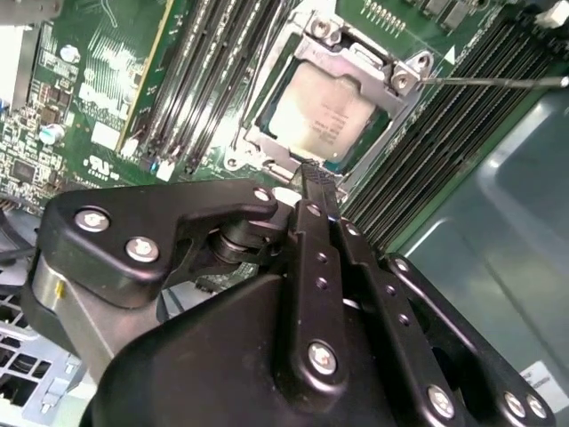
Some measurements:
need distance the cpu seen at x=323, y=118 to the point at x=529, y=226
Estimated: 4.2 inches.

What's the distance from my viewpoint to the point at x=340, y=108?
I'd estimate 6.8 inches.

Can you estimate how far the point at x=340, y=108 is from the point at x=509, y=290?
It's about 4.4 inches.

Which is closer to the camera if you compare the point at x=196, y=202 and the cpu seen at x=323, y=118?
The point at x=196, y=202, it seems.

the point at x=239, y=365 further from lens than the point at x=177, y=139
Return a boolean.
False

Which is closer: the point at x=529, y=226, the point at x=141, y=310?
The point at x=141, y=310.

